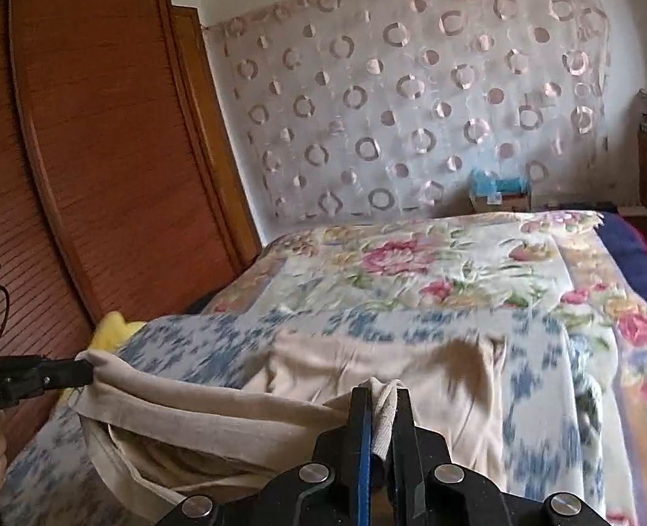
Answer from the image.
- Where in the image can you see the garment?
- [235, 419]
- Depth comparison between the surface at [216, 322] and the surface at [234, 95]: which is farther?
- My answer is the surface at [234, 95].
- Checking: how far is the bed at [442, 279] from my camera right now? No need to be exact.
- Depth: 1.0 m.
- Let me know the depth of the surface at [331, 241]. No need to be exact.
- 1.5 m.
